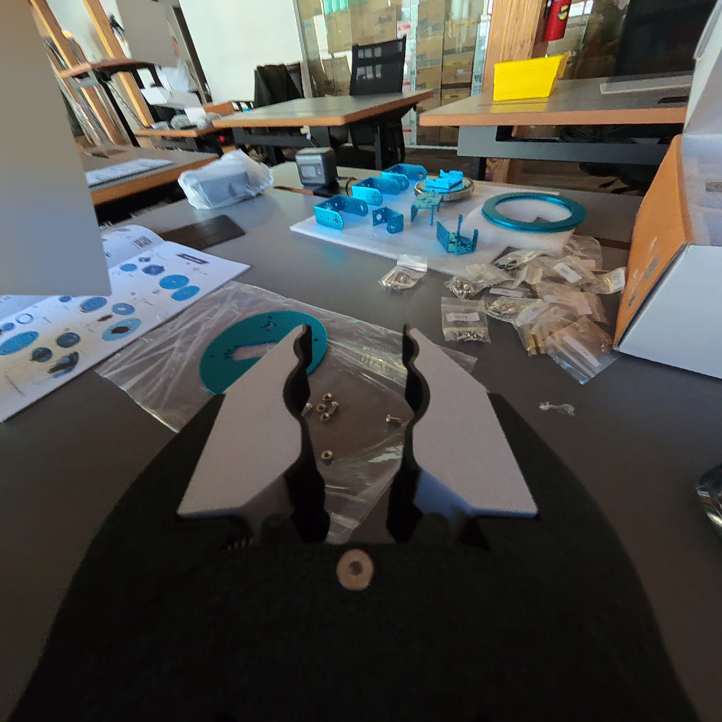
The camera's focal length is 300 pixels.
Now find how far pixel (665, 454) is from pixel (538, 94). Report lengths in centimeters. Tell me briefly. The real-world distance between pixel (538, 94) and pixel (665, 454) is approximately 142.7 cm.
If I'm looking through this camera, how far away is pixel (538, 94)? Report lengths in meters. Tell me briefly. The distance from the camera to pixel (538, 94) is 1.081 m.
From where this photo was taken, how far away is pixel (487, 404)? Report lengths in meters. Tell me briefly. From the lens, pixel (487, 404) is about 0.089 m away.
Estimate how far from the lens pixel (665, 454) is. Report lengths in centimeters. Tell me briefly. The z-distance from the camera to pixel (665, 454) is 17.7 cm.
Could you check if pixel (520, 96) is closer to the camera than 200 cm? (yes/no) Yes.
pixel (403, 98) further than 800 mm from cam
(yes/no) Yes.
